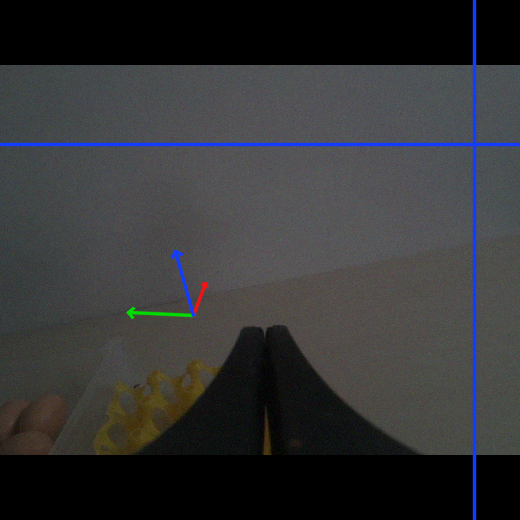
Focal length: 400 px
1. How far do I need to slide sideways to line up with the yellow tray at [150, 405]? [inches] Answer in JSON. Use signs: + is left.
{"left_in": 4}
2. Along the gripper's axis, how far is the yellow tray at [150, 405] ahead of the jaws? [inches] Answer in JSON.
{"value_in": 9}
